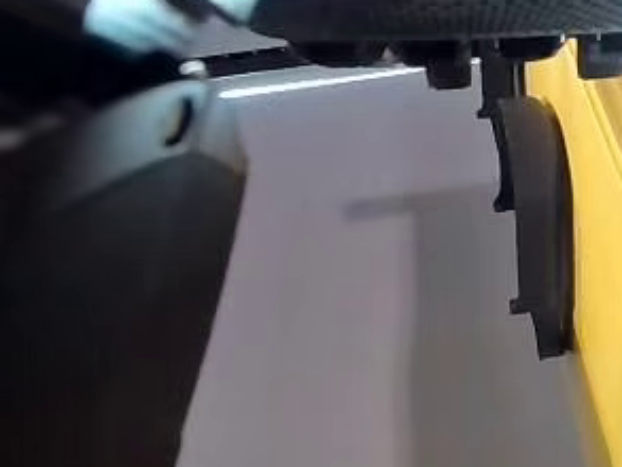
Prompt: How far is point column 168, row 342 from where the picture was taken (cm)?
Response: 8.4 centimeters

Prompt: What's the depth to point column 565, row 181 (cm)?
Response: 44.4 centimeters

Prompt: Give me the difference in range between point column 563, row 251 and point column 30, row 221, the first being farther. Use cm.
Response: 42.3 centimeters

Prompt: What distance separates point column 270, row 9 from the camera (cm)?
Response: 7.5 centimeters

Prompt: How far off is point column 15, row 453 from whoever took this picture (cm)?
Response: 7.1 centimeters

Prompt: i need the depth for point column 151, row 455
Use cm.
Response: 8.8 centimeters

